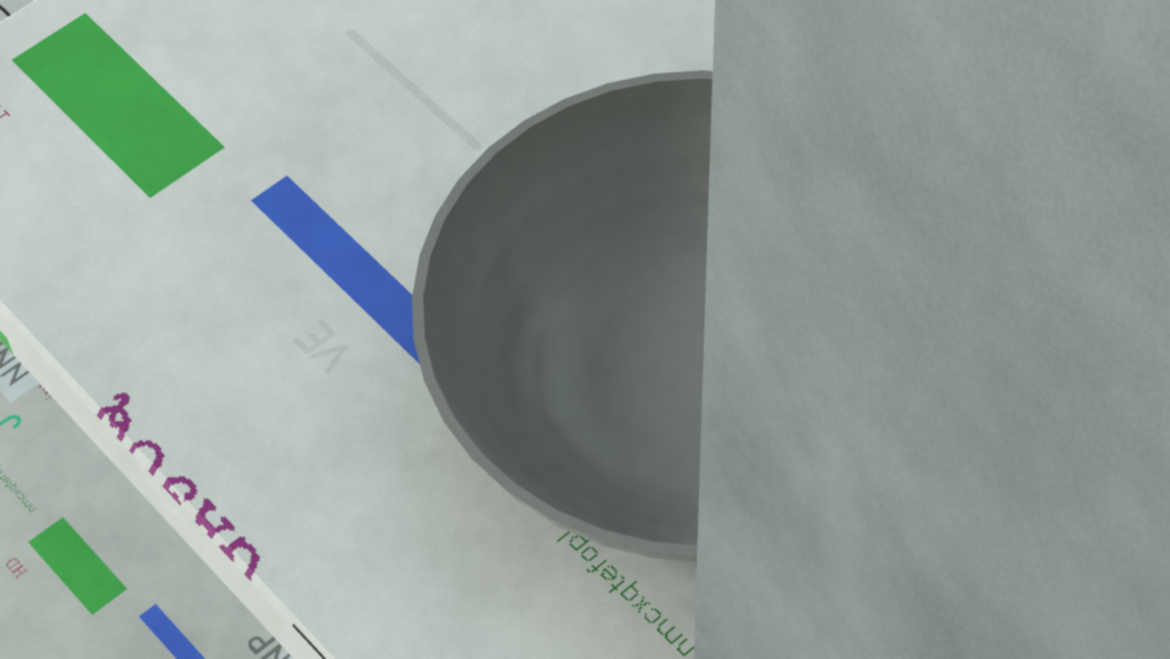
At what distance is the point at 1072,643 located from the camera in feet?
1.34

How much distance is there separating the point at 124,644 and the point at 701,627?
2.560 ft

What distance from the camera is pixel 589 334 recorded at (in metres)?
0.70

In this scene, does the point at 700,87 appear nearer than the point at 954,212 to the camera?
No

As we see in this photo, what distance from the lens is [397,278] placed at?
0.72 meters

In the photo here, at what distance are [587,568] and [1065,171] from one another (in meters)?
0.35

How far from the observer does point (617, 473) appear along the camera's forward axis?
67.9 cm

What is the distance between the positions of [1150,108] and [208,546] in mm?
424

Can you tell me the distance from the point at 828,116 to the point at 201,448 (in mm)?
335

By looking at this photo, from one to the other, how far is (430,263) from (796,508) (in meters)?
0.20

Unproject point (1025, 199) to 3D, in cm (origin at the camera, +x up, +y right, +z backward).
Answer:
(1.8, 6.2, -35.1)

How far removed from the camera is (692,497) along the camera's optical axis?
0.67 metres

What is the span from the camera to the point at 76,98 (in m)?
0.76

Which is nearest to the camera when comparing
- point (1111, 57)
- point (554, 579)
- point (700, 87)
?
point (1111, 57)

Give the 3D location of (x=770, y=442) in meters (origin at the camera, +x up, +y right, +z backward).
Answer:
(-0.022, 0.037, -0.495)

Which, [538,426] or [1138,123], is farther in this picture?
[538,426]

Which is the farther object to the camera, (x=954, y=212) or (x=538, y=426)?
(x=538, y=426)

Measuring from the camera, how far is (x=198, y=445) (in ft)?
2.27

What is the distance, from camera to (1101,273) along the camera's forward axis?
13.43 inches

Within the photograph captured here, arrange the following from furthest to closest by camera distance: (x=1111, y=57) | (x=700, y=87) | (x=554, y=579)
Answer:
1. (x=700, y=87)
2. (x=554, y=579)
3. (x=1111, y=57)

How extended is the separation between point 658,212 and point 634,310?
0.105 ft

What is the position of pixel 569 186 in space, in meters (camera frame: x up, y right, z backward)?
(0.041, -0.004, -0.714)

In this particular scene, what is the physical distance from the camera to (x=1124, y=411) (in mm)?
354
